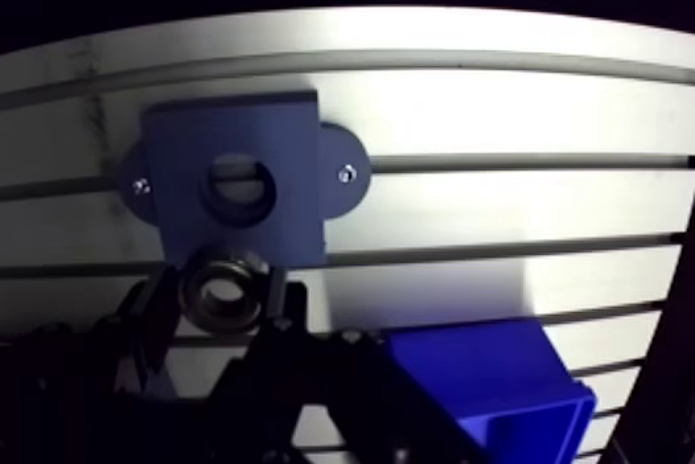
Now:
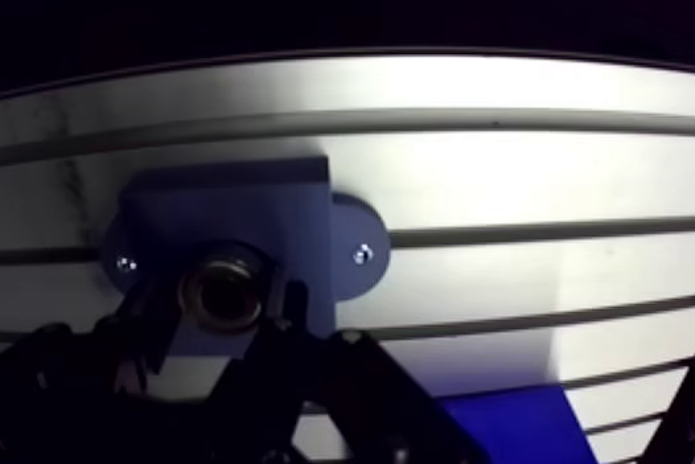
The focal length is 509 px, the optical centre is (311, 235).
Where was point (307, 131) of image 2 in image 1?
[300, 69]
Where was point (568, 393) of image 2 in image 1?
[546, 328]
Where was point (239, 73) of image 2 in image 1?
[244, 21]
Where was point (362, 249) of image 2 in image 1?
[347, 169]
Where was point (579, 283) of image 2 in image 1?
[545, 214]
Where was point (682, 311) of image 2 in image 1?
[648, 249]
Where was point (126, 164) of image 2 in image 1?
[145, 99]
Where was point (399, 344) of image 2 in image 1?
[379, 268]
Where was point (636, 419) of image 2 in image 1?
[615, 364]
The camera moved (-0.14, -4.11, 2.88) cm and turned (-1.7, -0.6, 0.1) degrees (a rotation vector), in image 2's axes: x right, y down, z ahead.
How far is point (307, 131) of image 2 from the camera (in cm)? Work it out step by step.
In image 1: (300, 69)
Lens distortion: too large to triangulate
Estimated depth ≈ 18.6 cm
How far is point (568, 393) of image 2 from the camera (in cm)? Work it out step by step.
In image 1: (546, 328)
Lens distortion: too large to triangulate
Estimated depth ≈ 25.2 cm
